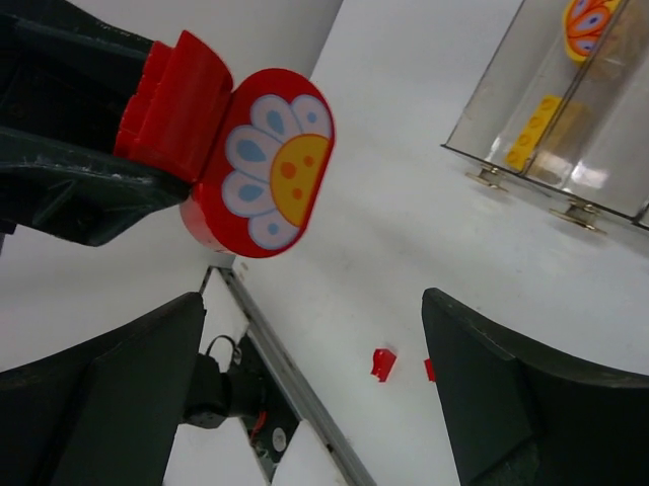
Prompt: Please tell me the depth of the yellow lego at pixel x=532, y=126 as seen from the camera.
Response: 0.330 meters from the camera.

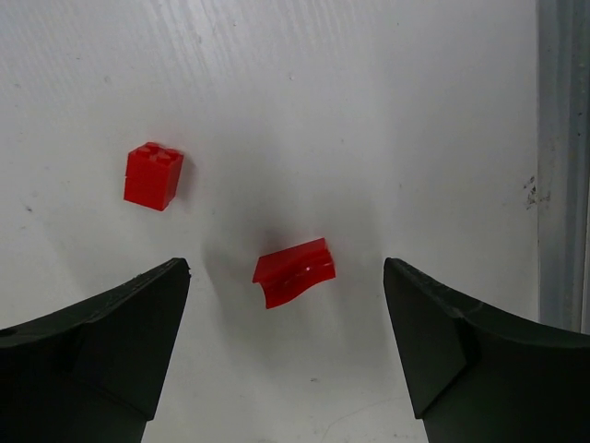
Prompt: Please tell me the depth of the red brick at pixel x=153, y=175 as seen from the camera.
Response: 0.135 meters from the camera.

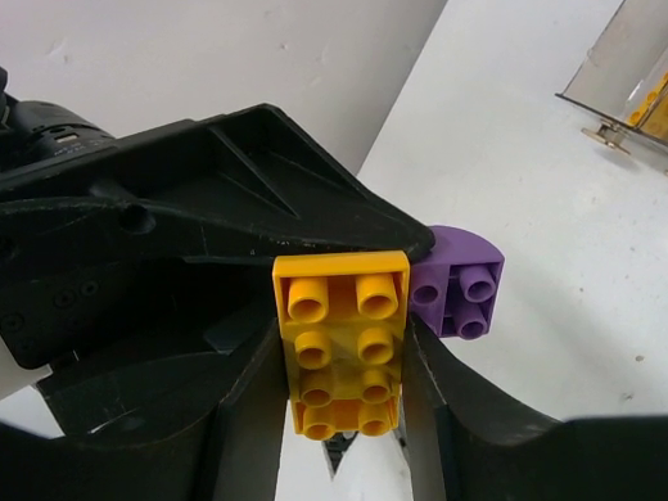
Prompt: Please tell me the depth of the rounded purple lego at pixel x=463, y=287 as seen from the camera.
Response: 0.148 meters from the camera.

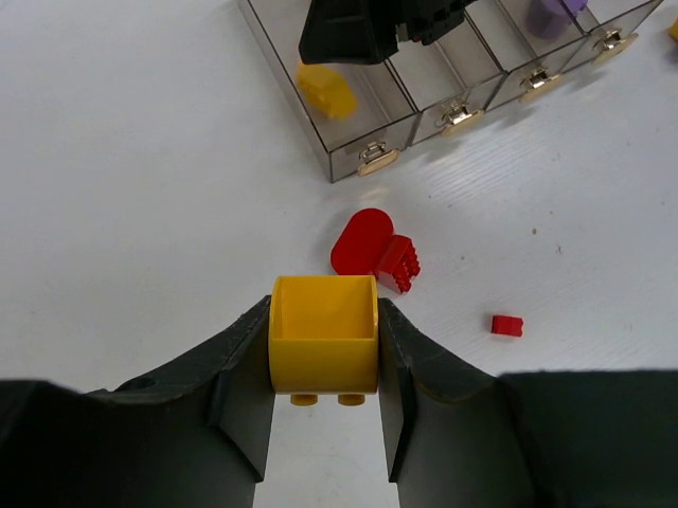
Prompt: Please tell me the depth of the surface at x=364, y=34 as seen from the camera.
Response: 0.234 meters from the camera.

